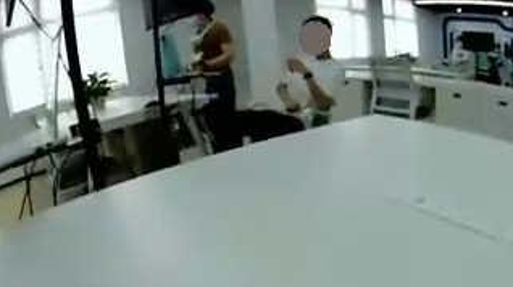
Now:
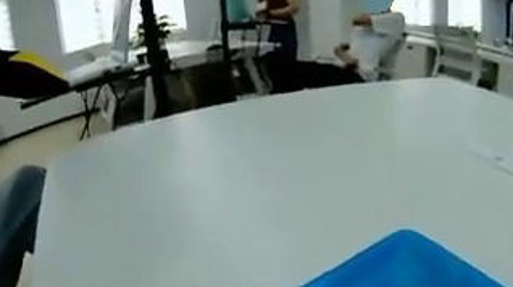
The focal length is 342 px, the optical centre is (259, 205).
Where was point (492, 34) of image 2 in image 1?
[430, 57]
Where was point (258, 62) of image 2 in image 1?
[197, 114]
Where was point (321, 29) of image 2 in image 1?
[260, 72]
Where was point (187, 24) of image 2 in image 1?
[129, 79]
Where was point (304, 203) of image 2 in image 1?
[216, 278]
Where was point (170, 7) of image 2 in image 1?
[110, 62]
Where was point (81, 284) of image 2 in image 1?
out of view
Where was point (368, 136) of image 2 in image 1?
[288, 195]
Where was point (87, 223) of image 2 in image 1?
out of view
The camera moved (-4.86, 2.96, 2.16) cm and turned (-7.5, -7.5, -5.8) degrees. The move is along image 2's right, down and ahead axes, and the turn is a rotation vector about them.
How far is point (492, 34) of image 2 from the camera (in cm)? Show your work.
Same point in image 1: (430, 57)
Lens distortion: too large to triangulate
Depth by eye ≈ 514.1 cm
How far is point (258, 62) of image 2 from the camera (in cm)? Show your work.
Same point in image 1: (197, 114)
Lens distortion: too large to triangulate
Depth by eye ≈ 212.7 cm
